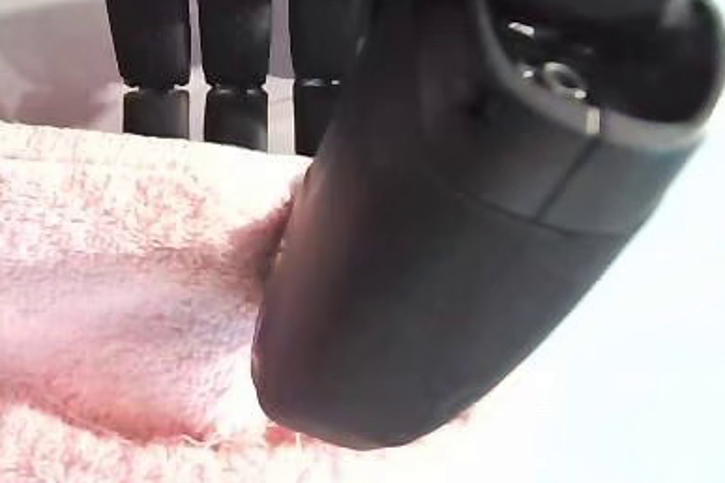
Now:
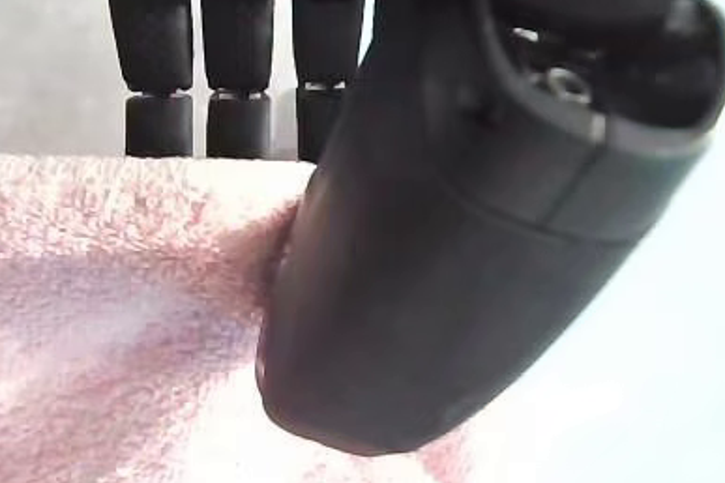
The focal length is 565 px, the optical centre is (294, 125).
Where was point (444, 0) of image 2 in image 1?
on the gripper
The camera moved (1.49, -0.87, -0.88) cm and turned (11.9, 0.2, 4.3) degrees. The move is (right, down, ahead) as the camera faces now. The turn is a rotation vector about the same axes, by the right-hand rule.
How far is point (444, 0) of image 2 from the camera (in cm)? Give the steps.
Same point in image 1: it moves with the camera, so can't triangulate
Estimated depth ≈ 12.2 cm
